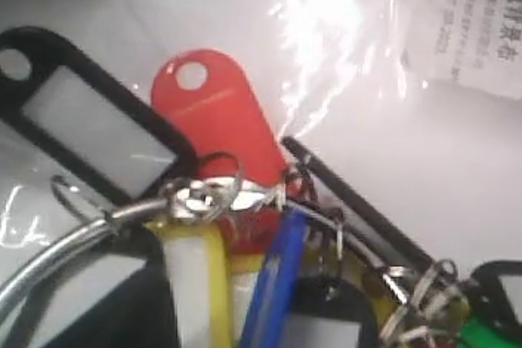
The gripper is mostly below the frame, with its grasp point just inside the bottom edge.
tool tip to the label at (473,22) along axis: 3 in.
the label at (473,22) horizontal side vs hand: Right.
